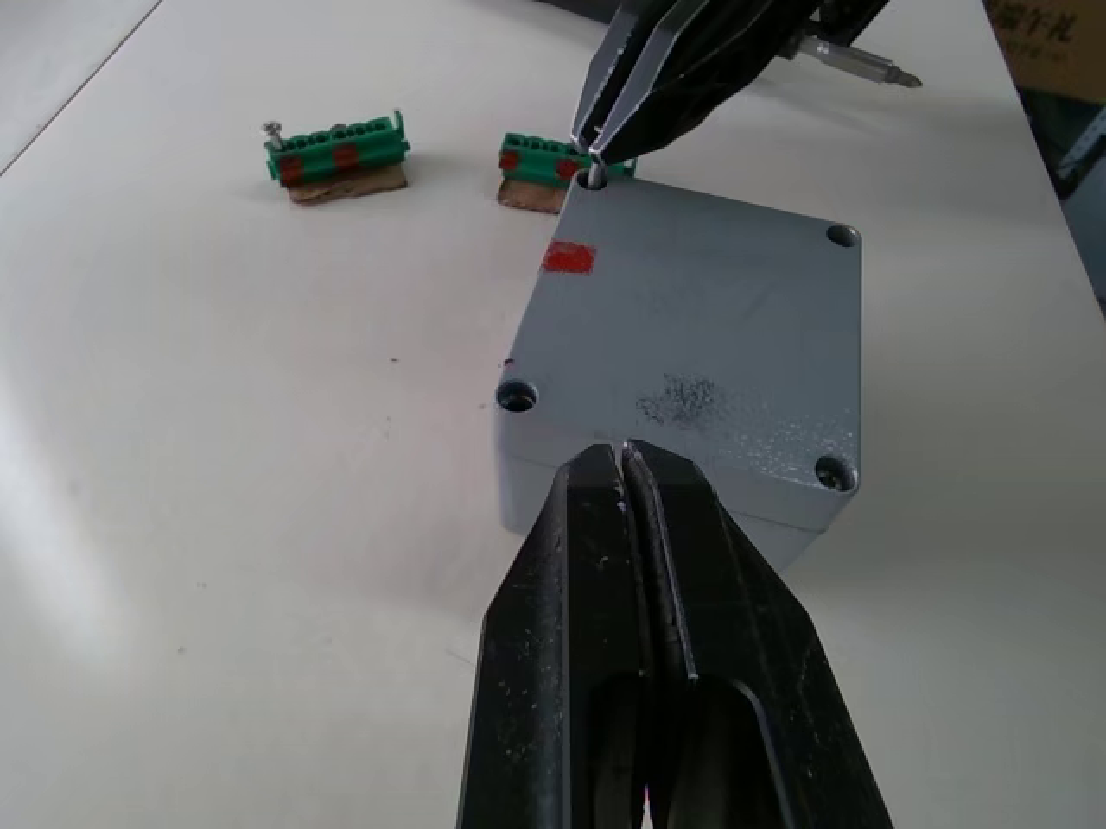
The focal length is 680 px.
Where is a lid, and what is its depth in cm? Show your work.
Location: (692, 329)
Endpoints: (526, 309), (857, 383)
Size in the image = √((857 − 526)² + (383 − 309)²) = 339 px
Real size ≈ 7.1 cm
Distance = focal length × real size ÷ size in the image = 680 × 7.1 ÷ 339 = 14.2 cm
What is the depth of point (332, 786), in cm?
14.3
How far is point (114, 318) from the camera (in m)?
0.208
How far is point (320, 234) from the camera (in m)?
0.234
